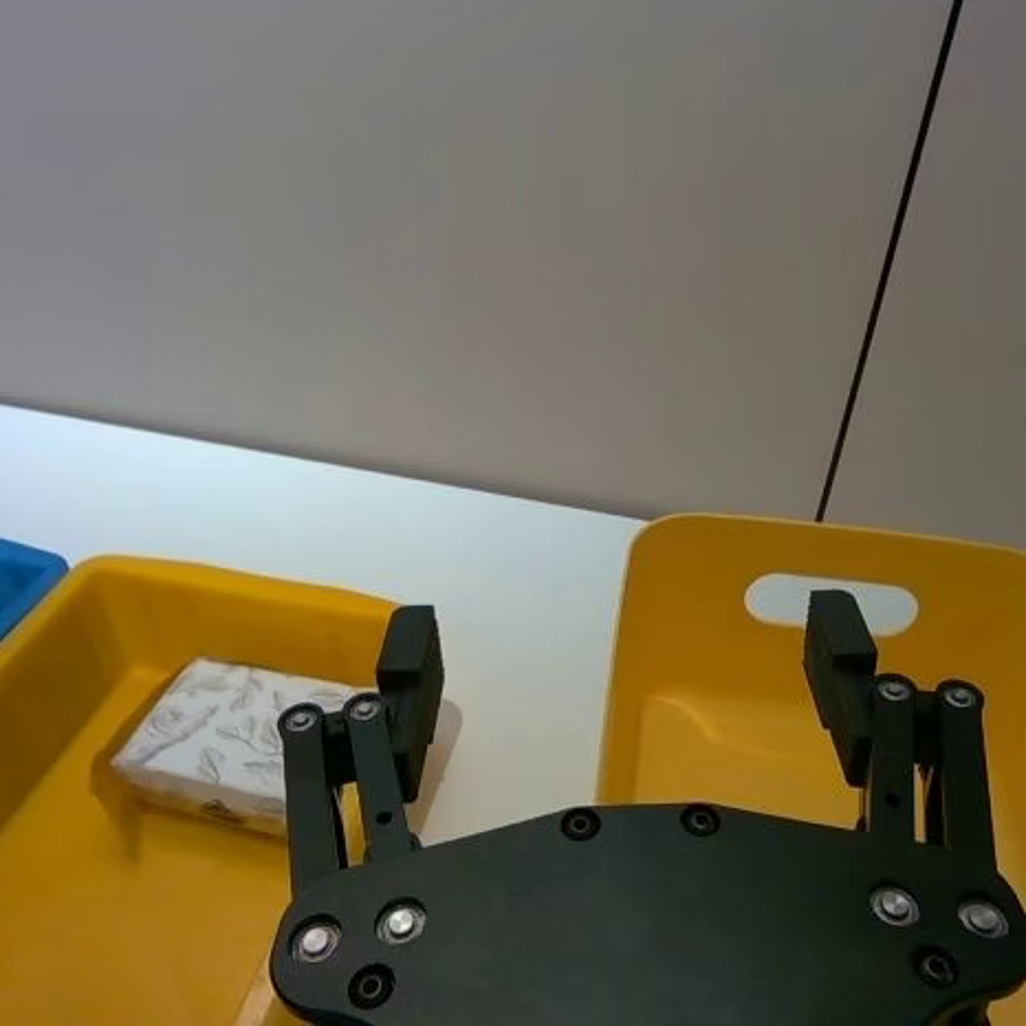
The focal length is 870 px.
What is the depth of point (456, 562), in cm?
52.7
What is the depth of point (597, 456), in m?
0.562
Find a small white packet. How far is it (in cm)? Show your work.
Pixel: (201, 756)
Opposite edges: (211, 818), (251, 667)
Apparent size = sqrt((251 - 211)^2 + (818 - 667)^2) = 156 px
Real size: about 6.7 cm
Depth = focal length * real size / apparent size = 870 * 6.7 / 156 = 37.4 cm
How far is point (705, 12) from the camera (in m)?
0.399
